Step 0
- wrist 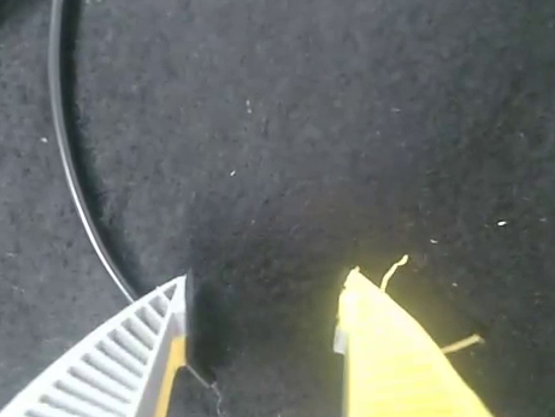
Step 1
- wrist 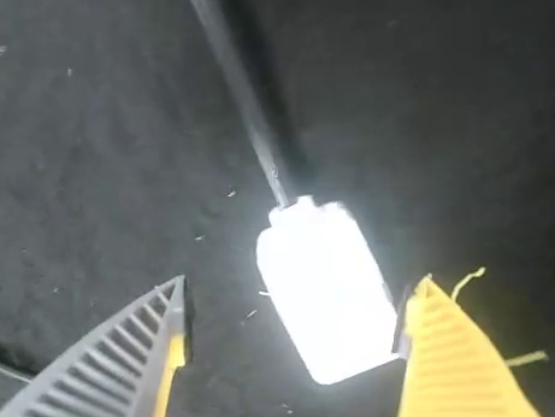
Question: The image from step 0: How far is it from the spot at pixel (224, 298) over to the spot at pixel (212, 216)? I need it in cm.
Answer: Around 2.0 cm.

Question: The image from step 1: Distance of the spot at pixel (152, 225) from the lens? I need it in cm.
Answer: Around 16.9 cm.

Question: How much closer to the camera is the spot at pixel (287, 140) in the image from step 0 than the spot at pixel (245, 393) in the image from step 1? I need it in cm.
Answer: 6.4 cm.

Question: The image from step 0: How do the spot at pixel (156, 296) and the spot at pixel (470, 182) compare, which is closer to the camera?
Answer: The spot at pixel (156, 296).

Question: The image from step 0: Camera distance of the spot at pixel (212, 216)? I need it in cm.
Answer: Around 12.8 cm.

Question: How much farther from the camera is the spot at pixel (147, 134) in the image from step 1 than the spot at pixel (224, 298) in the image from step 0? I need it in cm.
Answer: 2.8 cm.

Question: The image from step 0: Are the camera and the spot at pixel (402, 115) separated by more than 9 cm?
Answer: Yes.

